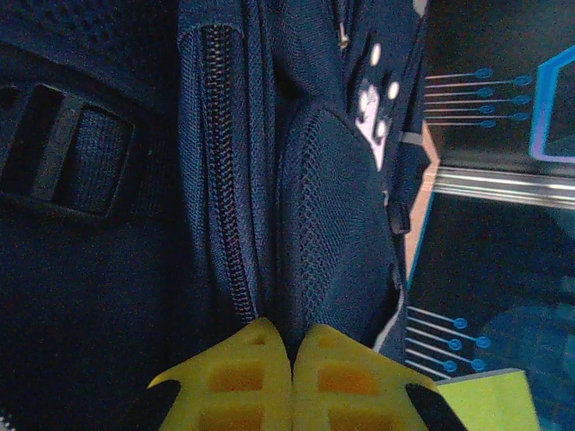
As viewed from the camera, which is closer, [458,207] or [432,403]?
[432,403]

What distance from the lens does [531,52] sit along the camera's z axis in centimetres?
35.9

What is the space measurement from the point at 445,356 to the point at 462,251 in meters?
0.18

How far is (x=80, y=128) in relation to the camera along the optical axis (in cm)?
8.3

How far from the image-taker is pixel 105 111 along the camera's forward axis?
86 mm

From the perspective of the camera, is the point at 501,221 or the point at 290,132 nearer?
the point at 290,132

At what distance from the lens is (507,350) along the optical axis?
55.5cm

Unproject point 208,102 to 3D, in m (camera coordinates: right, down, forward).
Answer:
(-0.018, -0.026, 0.081)

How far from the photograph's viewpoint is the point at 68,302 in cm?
9.0

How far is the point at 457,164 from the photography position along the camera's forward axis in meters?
0.64

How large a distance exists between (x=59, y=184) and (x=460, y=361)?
0.66 meters

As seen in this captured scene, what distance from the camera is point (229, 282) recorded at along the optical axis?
0.298ft

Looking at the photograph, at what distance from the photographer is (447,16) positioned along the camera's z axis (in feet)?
1.15

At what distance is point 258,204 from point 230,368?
3.9 centimetres

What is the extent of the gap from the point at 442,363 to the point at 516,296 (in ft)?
0.54

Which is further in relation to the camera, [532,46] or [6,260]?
[532,46]

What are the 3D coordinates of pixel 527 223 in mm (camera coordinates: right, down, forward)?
(411, 14, 592)

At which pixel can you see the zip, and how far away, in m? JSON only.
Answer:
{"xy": [225, 197], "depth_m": 0.086}
